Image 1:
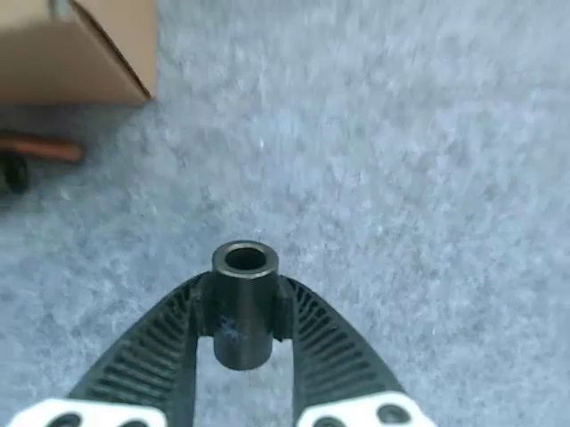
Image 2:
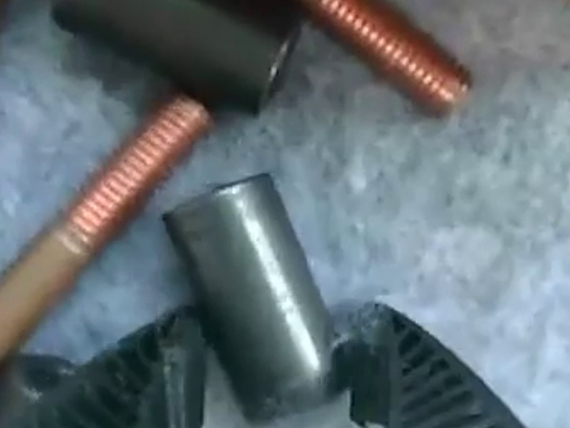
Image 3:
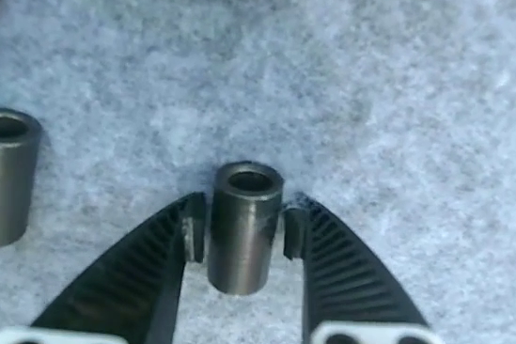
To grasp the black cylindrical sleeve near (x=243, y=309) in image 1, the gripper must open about 1.6 cm.
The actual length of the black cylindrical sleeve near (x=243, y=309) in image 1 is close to 3.8 cm.
